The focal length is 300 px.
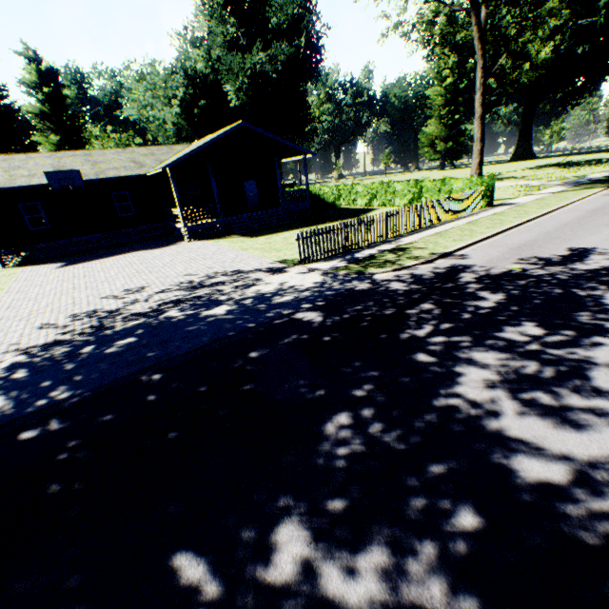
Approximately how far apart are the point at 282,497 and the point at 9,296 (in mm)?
15557

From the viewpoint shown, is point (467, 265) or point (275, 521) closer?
point (275, 521)

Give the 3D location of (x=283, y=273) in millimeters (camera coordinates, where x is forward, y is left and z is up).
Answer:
(11336, 797, 1151)

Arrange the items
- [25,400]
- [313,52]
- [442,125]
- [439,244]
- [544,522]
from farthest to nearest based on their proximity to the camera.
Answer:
[442,125]
[313,52]
[439,244]
[25,400]
[544,522]

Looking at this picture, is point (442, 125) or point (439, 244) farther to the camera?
point (442, 125)

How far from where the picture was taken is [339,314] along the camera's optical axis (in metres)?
7.58

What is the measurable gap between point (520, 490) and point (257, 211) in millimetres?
22767

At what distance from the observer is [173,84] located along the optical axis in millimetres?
33406

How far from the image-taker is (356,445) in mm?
4008

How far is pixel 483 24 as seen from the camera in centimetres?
1811

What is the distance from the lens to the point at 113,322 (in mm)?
8898

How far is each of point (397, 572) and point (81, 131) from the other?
65.5 meters

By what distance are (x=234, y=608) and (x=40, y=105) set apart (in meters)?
64.2

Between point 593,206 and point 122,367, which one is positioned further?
point 593,206

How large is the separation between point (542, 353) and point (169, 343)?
7.52 m

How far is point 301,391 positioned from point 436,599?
118 inches

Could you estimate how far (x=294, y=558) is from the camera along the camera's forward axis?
292 cm

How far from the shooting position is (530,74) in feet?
119

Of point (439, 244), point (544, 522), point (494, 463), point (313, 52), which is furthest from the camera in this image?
point (313, 52)

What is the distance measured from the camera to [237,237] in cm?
1964

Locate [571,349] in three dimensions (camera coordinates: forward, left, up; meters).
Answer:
(5.32, -4.66, -0.79)

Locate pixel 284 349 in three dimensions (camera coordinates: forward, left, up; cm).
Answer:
(638, 43, -95)

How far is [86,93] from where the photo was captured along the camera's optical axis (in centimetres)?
7831
